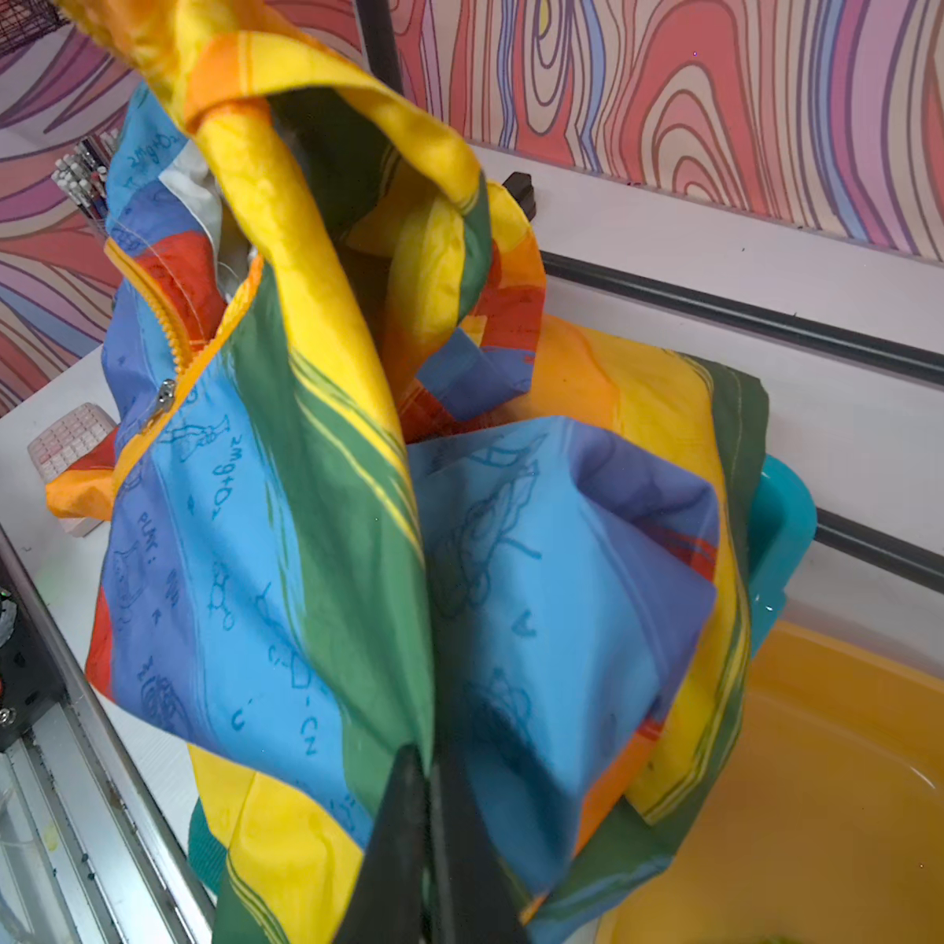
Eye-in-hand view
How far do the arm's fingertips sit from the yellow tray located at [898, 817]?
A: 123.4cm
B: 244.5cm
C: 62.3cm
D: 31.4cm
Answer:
D
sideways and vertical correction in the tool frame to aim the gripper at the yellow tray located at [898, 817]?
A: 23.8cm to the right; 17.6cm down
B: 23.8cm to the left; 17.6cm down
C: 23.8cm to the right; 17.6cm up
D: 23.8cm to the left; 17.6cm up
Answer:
A
